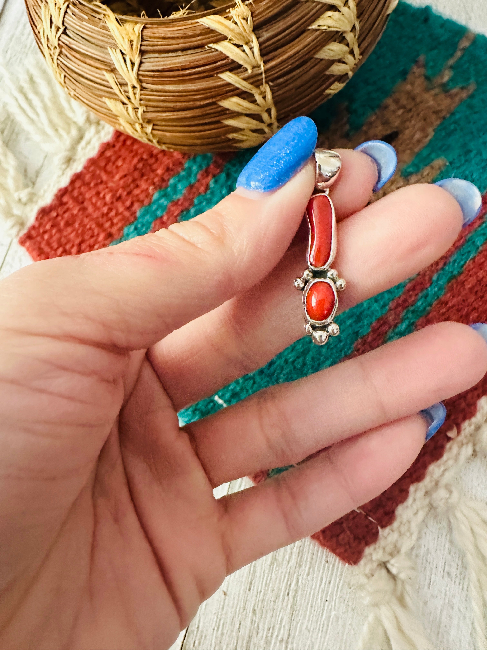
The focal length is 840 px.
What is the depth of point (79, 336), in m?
0.18
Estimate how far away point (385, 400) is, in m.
0.21
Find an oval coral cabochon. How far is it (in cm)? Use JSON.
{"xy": [320, 301], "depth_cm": 19.6}
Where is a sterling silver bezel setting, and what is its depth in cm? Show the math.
Pixel: (325, 272)
Edges: (319, 344), (327, 151)
Size in pixels = √((327 − 319)² + (344 − 151)²) = 193 px
Real size ≈ 4.5 cm
Depth = focal length × real size / size in pixels = 840 × 4.5 / 193 = 19.6 cm
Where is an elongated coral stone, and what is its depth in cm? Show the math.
Pixel: (320, 231)
Edges: (320, 194), (320, 268)
Size in pixels = 268 − 194 = 74 px
Real size ≈ 1.7 cm
Depth = focal length × real size / size in pixels = 840 × 1.7 / 74 = 19.3 cm
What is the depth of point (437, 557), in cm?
24.2
